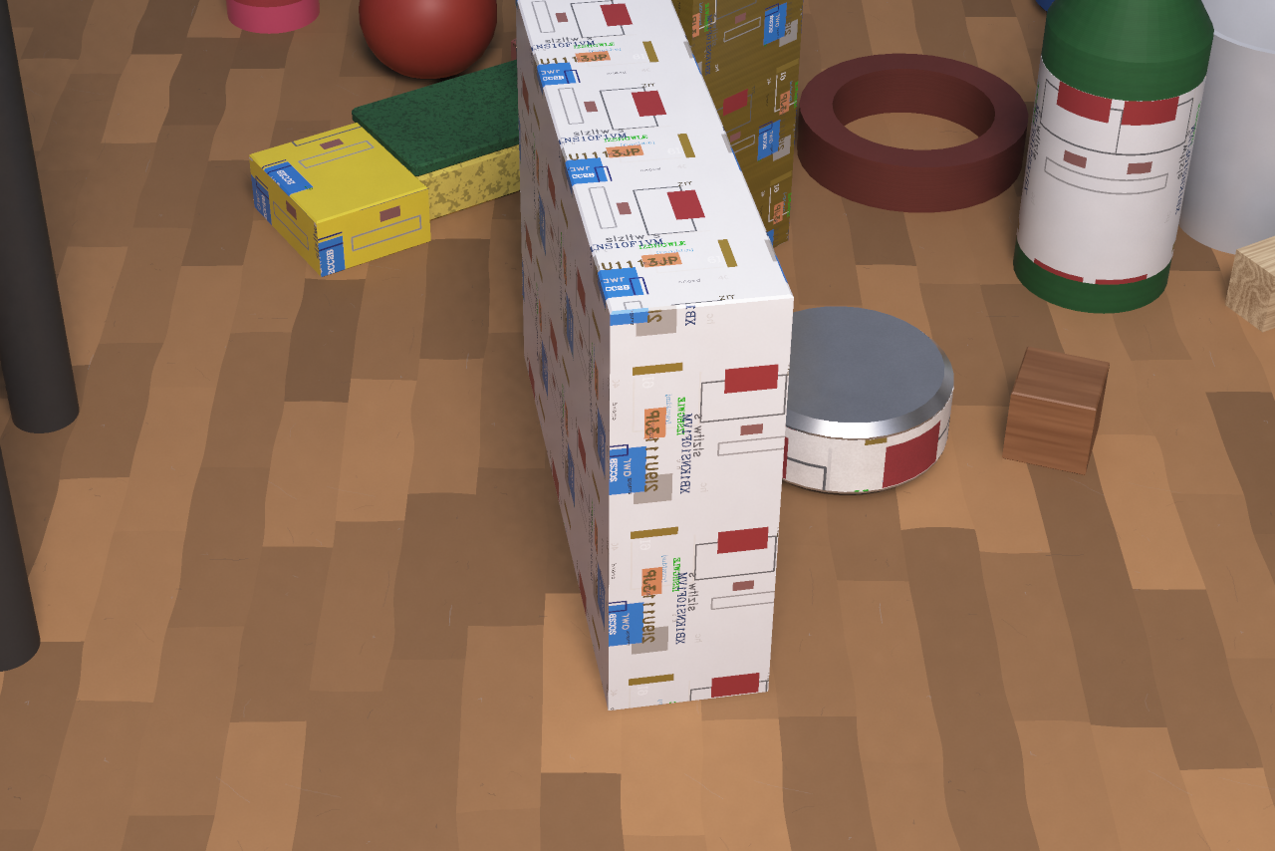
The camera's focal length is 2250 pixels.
i need the depth for the box at pixel (651, 349)
(Unit: cm)

About 67.8 cm

Please tell me the depth of the surface at (430, 49) as seen from the camera. (Unit: cm)

About 108.2 cm

What's the distance from my viewpoint to the can at pixel (863, 402) in cm?

About 85.2 cm

Estimate the distance between the camera and the cube at pixel (1055, 410). (Unit: cm)

About 86.0 cm

camera to the surface at (1042, 90) distance pls
(Unit: cm)

About 92.7 cm

Figure out whether the surface at (645, 786) or the surface at (348, 50) is nearer the camera.

The surface at (645, 786)

Give me the depth of the surface at (1092, 35). (Unit: cm)

About 89.3 cm

depth check: the surface at (1040, 21) vs the surface at (547, 137), which is farther

The surface at (1040, 21)

